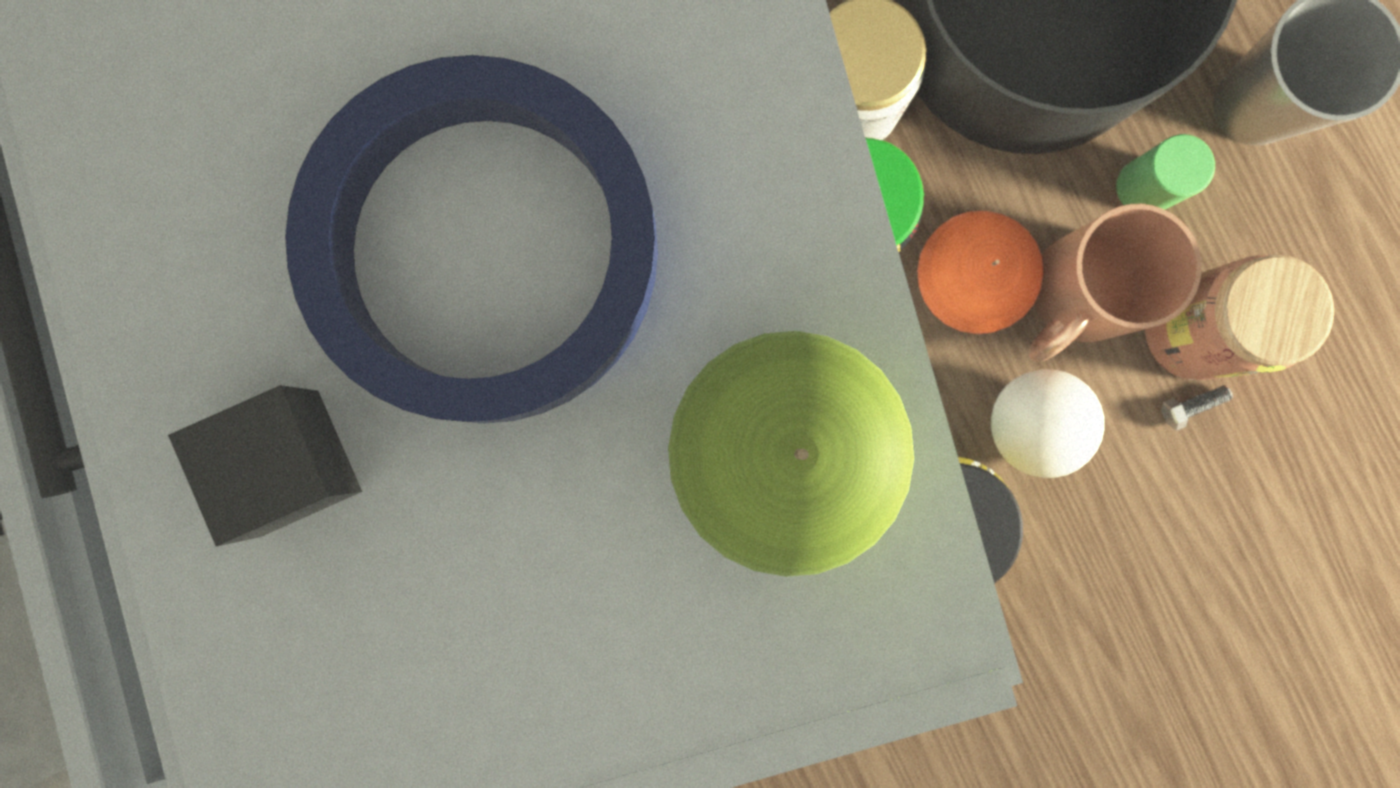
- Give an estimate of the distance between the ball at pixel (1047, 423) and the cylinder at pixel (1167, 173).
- It comes to 18.1 centimeters.
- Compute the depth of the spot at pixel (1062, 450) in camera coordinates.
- 77.2 centimeters, roughly.
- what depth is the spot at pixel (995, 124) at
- Roughly 79.5 centimeters.
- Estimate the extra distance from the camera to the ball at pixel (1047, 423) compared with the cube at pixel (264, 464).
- Around 45.7 centimeters, I think.
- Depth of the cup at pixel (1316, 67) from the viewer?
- The depth is 81.4 centimeters.
